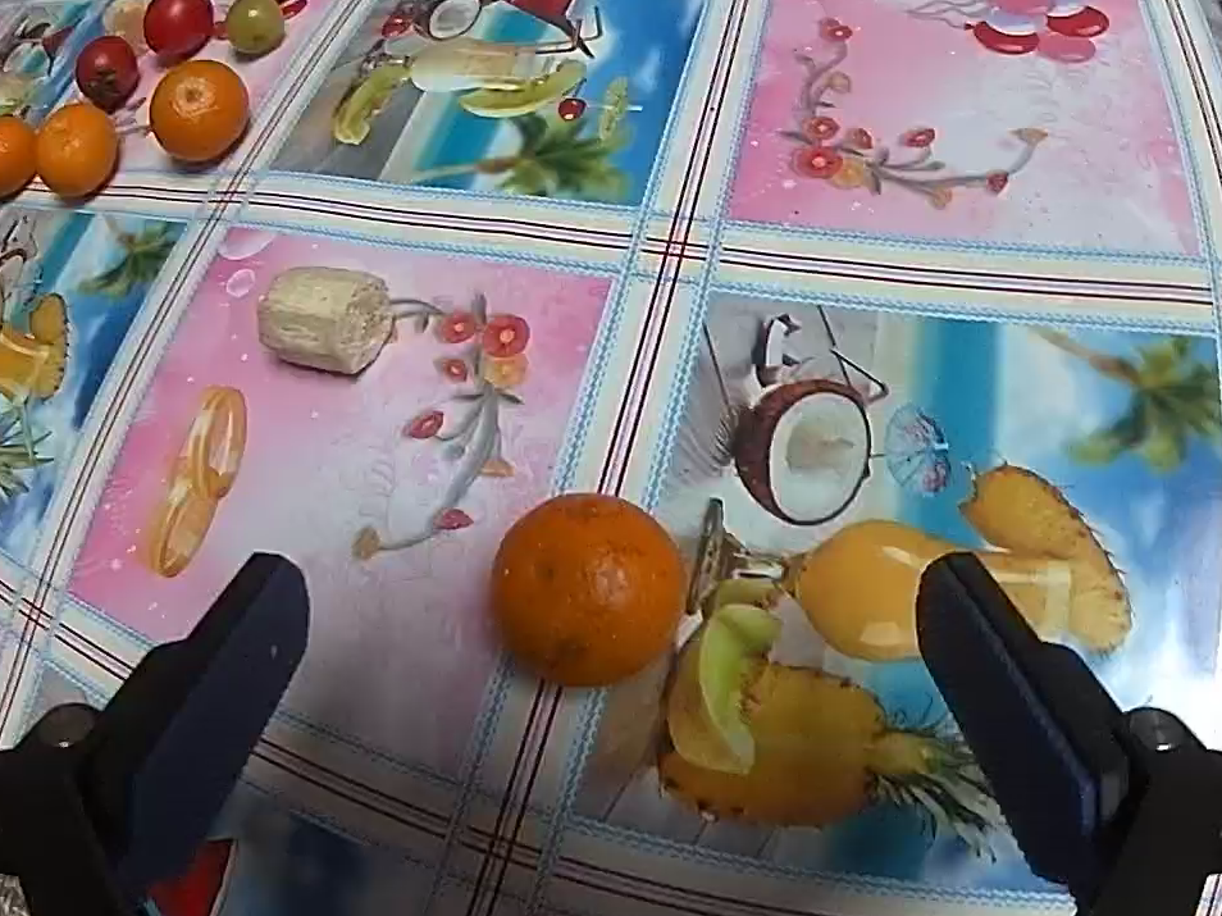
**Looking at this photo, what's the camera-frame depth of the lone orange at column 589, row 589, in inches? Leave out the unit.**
5

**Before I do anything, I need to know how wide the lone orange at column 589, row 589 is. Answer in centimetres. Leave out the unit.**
3

